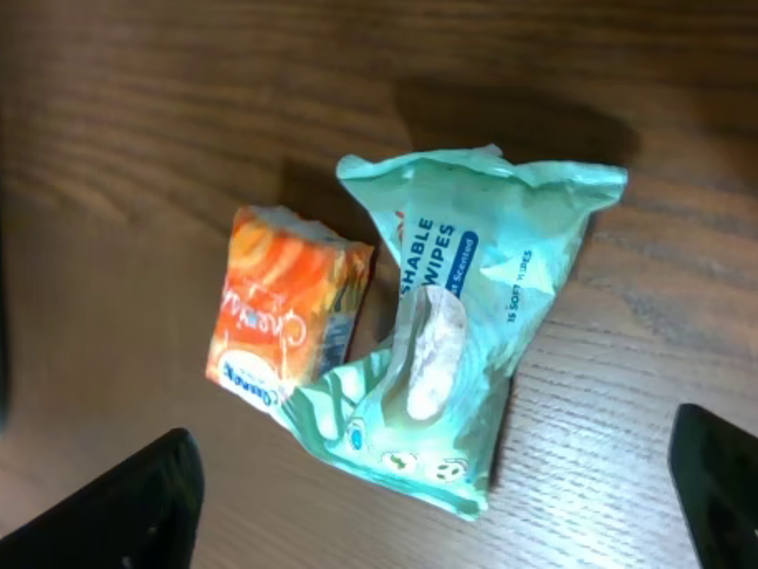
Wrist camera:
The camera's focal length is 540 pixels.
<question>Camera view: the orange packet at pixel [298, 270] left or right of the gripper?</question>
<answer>Left.</answer>
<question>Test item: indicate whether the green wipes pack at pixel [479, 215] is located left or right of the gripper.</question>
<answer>Right.</answer>
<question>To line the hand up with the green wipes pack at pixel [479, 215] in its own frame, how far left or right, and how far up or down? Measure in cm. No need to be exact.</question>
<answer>Right by 2 centimetres, up by 2 centimetres.</answer>
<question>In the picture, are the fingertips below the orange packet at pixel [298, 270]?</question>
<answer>Yes.</answer>
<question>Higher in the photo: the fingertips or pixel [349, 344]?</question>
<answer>Pixel [349, 344].</answer>
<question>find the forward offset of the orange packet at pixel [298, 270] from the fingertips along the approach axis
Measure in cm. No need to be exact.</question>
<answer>10 centimetres.</answer>
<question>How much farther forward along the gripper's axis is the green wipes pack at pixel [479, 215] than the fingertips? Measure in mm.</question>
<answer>70 millimetres.</answer>
